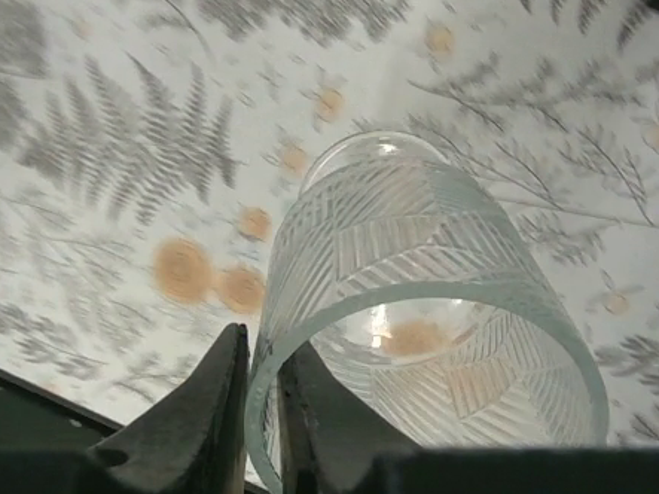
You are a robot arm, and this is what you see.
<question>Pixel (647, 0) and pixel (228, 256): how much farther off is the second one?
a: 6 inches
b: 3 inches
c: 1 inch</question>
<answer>b</answer>
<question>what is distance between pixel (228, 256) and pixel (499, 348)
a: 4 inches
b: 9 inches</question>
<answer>b</answer>
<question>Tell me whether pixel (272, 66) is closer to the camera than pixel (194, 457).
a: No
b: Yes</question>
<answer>a</answer>
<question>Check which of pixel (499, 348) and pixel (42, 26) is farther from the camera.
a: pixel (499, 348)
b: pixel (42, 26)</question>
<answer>b</answer>
